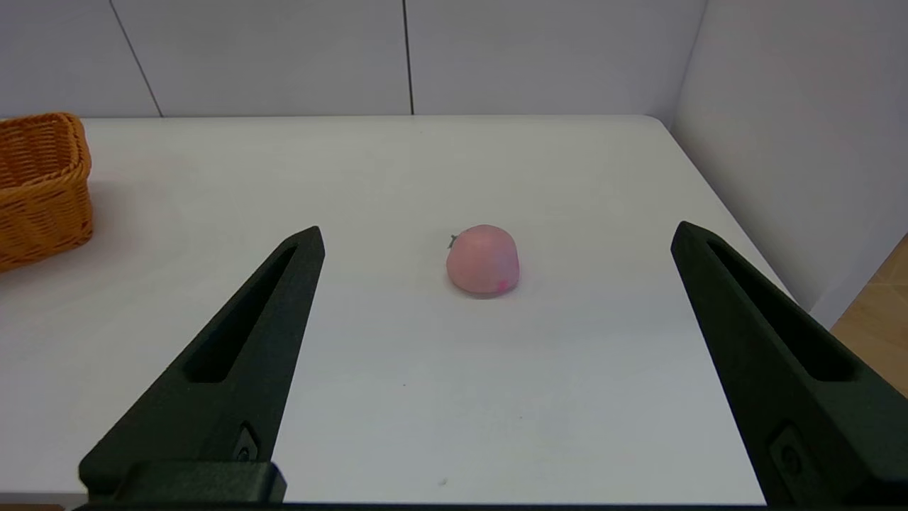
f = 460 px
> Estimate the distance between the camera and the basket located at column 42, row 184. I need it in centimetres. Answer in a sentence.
From the lens, the basket located at column 42, row 184 is about 41.9cm away.
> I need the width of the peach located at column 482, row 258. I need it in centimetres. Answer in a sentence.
The estimated width of the peach located at column 482, row 258 is 6.3cm.
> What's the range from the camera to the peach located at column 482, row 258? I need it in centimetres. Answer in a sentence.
The peach located at column 482, row 258 lies at roughly 38.0cm from the camera.
